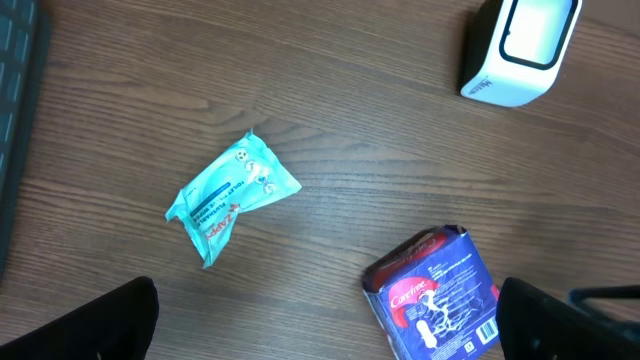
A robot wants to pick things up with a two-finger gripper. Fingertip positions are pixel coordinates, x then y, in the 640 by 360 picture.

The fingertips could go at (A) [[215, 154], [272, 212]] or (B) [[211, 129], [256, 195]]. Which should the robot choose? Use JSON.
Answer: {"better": "A", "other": "finger_hits_object"}

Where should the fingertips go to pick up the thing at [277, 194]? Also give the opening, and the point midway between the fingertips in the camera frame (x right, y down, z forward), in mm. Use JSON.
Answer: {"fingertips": [[200, 163], [251, 222]], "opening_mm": 82, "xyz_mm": [-100, 13, 343]}

